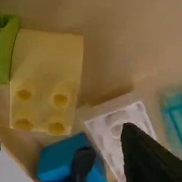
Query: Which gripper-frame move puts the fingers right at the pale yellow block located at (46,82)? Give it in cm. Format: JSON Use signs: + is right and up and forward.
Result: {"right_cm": -0.7, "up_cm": 2.2, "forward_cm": 1.1}
